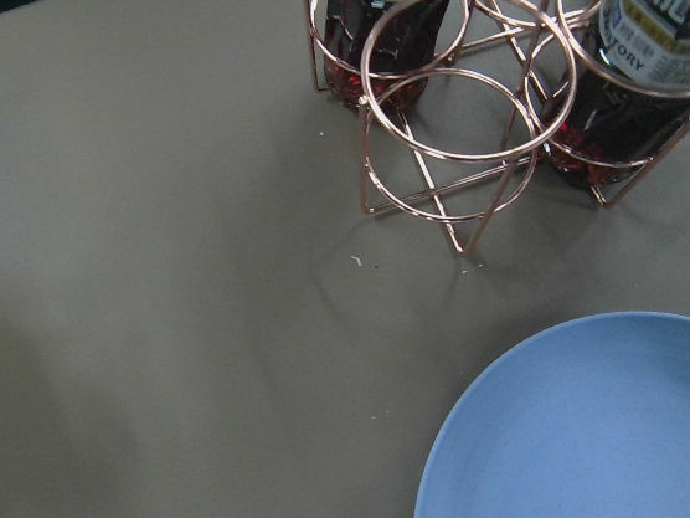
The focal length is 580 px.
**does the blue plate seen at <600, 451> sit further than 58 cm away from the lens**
No.

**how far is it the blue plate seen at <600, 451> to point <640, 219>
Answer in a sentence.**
Taking depth into account, the blue plate seen at <600, 451> and point <640, 219> are 13.5 cm apart.

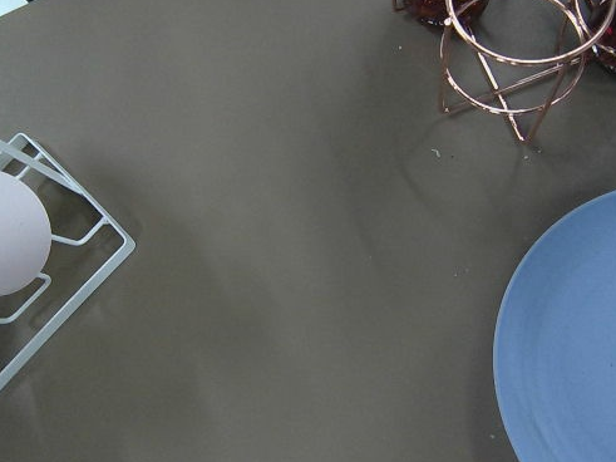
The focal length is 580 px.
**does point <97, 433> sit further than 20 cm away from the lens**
Yes.

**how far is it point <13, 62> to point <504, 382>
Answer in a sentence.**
Taking depth into account, point <13, 62> and point <504, 382> are 44.8 cm apart.

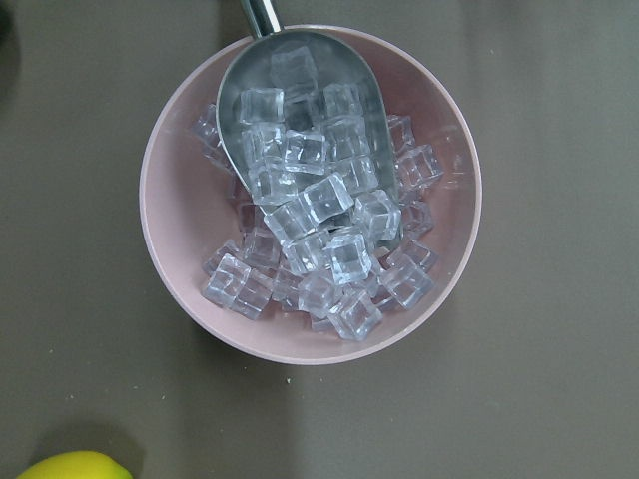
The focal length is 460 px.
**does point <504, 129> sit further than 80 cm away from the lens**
No.

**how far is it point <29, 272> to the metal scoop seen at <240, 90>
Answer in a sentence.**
Taking depth into account, point <29, 272> and the metal scoop seen at <240, 90> are 24.0 cm apart.

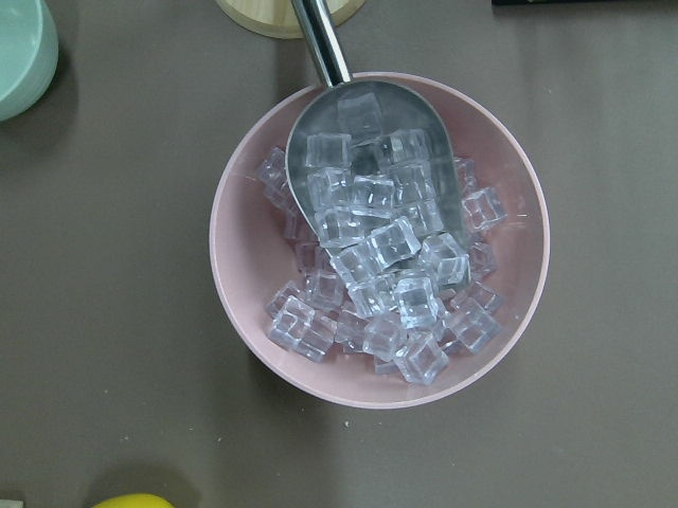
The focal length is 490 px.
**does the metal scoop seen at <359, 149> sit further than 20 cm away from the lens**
Yes.

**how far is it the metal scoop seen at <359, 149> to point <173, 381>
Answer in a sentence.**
Taking depth into account, the metal scoop seen at <359, 149> and point <173, 381> are 23.2 cm apart.

